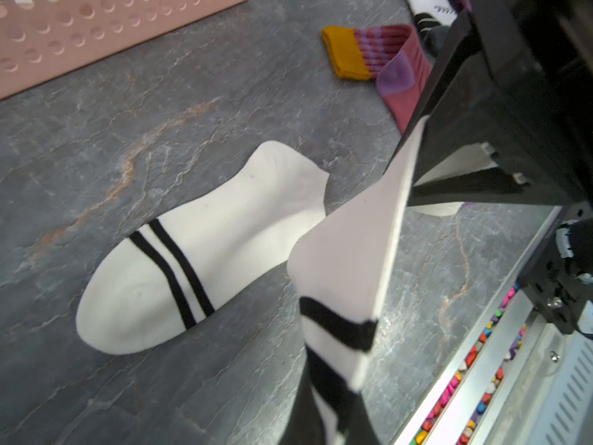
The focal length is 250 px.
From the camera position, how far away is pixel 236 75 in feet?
0.834

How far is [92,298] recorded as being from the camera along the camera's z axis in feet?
0.573

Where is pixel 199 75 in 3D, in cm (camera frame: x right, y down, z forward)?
(-9.0, -13.0, 24.6)

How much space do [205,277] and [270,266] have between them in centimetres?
4.7

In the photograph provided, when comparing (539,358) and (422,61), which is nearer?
(539,358)

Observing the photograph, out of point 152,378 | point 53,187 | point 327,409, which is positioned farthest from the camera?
point 53,187

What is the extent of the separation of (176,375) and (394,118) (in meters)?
0.301

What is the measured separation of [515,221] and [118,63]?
43.2 centimetres

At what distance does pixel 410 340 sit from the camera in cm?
20.3

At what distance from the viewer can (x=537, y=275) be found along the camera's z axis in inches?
9.47

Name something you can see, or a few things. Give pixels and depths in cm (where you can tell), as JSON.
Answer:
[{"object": "held sock", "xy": [346, 250]}, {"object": "flat sock", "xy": [200, 250], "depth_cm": 19.5}]

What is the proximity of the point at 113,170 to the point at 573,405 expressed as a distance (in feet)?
1.461

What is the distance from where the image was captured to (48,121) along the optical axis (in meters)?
0.206

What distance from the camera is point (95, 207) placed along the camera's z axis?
0.633ft

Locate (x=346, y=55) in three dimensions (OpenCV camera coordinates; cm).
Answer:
(5.9, -18.2, 28.4)

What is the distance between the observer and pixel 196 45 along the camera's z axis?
0.841 feet

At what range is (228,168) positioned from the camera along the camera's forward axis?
8.73 inches

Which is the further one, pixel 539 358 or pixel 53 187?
pixel 539 358
